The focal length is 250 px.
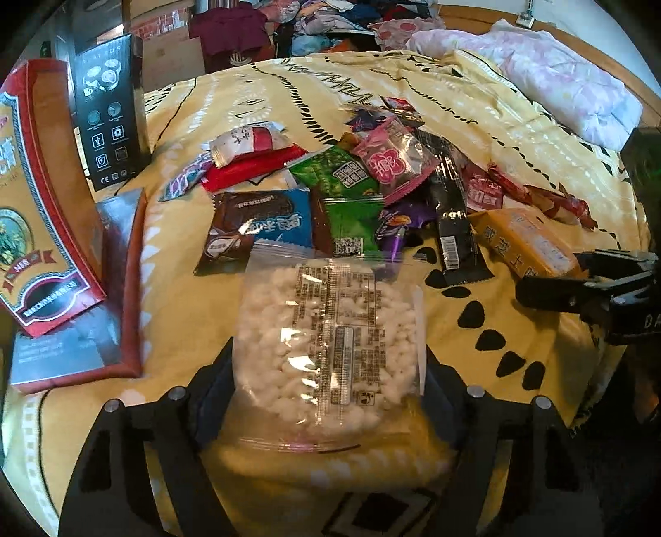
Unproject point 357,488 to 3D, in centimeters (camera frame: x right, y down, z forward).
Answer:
(1.0, 7.8, 6.9)

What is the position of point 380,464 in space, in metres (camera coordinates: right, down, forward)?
(0.019, 0.070, 0.074)

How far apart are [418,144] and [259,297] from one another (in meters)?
0.16

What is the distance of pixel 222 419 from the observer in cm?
7.0

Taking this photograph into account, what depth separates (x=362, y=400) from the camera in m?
0.08

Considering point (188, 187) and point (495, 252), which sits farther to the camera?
point (188, 187)

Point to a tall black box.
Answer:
(112, 116)

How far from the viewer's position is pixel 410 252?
0.15 m

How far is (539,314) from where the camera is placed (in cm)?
11.2

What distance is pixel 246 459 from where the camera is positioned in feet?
0.24

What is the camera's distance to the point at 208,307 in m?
0.12

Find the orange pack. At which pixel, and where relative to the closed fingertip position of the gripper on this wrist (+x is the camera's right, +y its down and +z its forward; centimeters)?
[525,240], offset (12.9, -5.8, 0.0)

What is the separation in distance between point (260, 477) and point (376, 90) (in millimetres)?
643

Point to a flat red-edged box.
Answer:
(83, 331)

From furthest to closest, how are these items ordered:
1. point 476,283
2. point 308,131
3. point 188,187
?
point 308,131
point 188,187
point 476,283

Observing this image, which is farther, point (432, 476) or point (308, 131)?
point (308, 131)

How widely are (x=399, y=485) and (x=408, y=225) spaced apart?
142 millimetres

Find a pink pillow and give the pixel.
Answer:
(550, 79)

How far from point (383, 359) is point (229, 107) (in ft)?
1.55

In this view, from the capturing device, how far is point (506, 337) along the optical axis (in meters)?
0.11

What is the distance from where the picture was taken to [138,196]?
17.3 cm

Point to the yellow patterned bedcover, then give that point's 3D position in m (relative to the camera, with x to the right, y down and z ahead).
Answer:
(496, 108), at (0.436, -0.437, 0.448)
